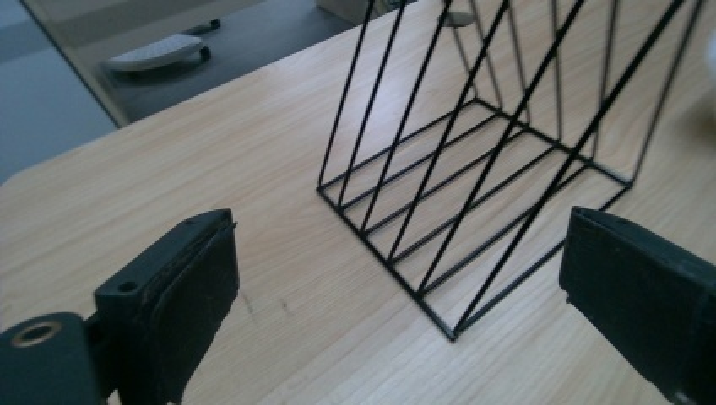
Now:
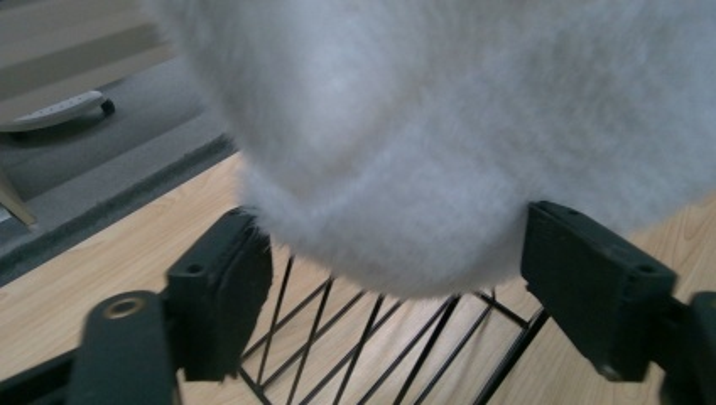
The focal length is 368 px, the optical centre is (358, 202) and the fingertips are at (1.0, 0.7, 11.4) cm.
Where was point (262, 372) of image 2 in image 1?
[342, 198]
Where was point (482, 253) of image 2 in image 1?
out of view
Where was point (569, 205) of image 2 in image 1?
out of view
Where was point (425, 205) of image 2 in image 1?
out of view
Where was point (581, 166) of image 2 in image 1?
out of view
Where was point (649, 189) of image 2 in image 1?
out of view
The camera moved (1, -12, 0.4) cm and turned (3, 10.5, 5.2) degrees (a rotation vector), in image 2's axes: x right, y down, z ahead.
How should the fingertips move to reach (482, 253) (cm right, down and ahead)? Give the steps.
In image 1: out of view, so can't triangulate
Depth by eye ≈ 10.9 cm
Right of the camera = (x - centre x) × depth / focal length = (482 - 358) × 10.9 / 368 = 3.7 cm
Down from the camera = (y - centre y) × depth / focal length = (253 - 202) × 10.9 / 368 = 1.5 cm
Offset = (right, down, depth) - fingertips = (3.7, 1.5, 10.9) - (1.0, 0.7, 11.4) = (2.7, 0.8, -0.5) cm
Is that point where the fingertips would close? maybe
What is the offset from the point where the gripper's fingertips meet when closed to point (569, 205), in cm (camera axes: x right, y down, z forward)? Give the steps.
In image 1: out of view, so can't triangulate
Depth by eye ≈ 10.7 cm
Right of the camera = (x - centre x) × depth / focal length = (569 - 358) × 10.7 / 368 = 6.1 cm
Down from the camera = (y - centre y) × depth / focal length = (205 - 202) × 10.7 / 368 = 0.1 cm
Offset = (right, down, depth) - fingertips = (6.1, 0.1, 10.7) - (1.0, 0.7, 11.4) = (5.1, -0.6, -0.7) cm
Is that point where the fingertips would close? no
